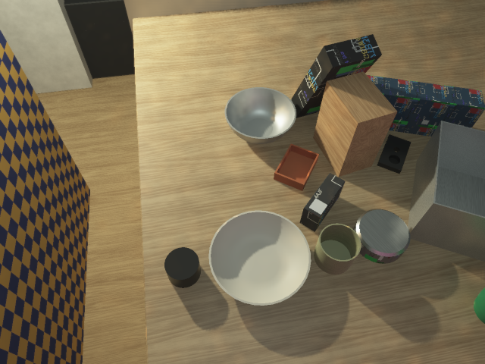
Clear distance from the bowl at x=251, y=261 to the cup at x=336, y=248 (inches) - 0.4 inches
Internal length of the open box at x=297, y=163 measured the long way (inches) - 2.8 inches
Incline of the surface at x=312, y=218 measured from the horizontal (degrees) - 89 deg
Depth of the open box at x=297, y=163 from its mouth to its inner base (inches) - 0.7 inches
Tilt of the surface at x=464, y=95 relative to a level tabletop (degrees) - 0 deg
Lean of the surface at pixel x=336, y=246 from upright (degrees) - 89 deg
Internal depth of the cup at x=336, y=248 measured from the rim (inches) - 2.0 inches
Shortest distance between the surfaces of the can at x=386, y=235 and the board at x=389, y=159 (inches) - 4.3 inches
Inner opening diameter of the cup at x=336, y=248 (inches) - 2.3 inches
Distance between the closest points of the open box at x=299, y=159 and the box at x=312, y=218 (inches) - 1.2 inches
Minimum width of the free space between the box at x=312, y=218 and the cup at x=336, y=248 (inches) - 0.8 inches
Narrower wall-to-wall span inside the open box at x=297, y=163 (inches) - 2.0 inches
